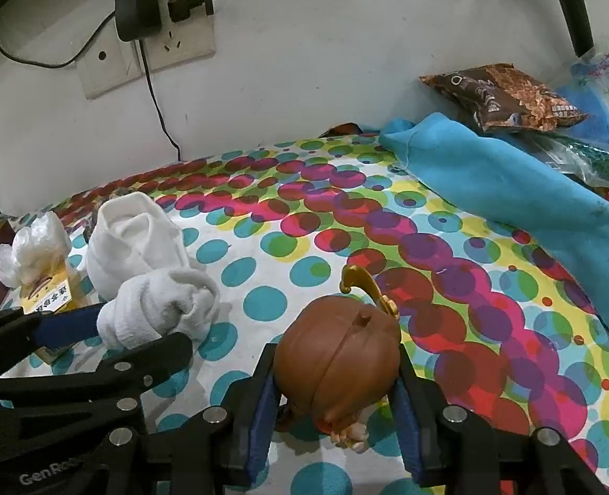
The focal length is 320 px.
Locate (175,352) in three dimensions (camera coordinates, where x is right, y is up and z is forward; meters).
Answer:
(-0.055, -0.043, 0.126)

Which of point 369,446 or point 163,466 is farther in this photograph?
point 369,446

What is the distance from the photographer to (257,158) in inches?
12.31

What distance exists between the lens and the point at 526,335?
12.6 centimetres

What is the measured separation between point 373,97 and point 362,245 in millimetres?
193

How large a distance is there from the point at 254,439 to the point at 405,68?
329 mm

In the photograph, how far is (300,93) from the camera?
304 millimetres

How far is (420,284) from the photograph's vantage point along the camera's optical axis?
0.163m

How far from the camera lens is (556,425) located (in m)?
0.091

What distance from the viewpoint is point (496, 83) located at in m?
0.224

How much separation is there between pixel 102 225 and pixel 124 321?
54mm

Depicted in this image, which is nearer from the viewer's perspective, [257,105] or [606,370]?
[606,370]

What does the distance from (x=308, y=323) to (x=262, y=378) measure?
2.2 centimetres

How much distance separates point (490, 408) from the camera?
106mm

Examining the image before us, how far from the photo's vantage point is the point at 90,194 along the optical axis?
345 mm

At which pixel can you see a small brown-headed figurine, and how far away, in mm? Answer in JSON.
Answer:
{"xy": [340, 350], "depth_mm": 81}

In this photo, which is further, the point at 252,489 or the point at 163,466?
the point at 252,489

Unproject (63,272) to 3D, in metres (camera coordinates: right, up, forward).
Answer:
(-0.168, -0.012, 0.182)
